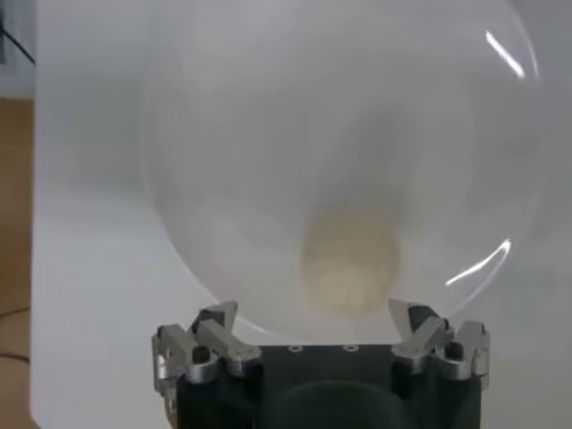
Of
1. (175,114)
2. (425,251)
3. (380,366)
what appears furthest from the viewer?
(425,251)

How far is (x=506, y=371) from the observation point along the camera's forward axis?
0.339 meters

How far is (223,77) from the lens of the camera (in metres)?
0.287

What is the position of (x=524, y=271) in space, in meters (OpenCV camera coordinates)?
(0.210, 0.050, 0.328)

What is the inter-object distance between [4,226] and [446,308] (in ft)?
3.788

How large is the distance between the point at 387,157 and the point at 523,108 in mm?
121

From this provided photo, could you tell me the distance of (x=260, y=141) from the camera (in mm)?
296

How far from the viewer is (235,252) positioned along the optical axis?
11.93 inches

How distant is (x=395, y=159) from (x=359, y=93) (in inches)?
2.31

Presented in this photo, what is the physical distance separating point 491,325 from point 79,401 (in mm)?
356

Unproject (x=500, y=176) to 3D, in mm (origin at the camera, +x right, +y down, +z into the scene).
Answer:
(179, -32, 315)

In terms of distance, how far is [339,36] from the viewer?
29.1 cm

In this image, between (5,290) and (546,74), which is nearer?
(546,74)

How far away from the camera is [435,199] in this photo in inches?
12.34

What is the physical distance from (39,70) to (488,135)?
1.154 ft

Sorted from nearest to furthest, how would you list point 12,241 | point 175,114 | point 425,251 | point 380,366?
point 380,366, point 175,114, point 425,251, point 12,241

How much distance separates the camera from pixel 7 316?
1073 millimetres

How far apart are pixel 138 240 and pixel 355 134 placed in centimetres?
19.0

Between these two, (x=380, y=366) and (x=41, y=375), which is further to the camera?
(x=41, y=375)

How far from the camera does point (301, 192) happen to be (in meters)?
0.303

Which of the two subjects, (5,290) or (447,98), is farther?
(5,290)

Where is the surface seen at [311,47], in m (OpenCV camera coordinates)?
(0.020, -0.126, 0.291)

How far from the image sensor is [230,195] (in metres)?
0.298
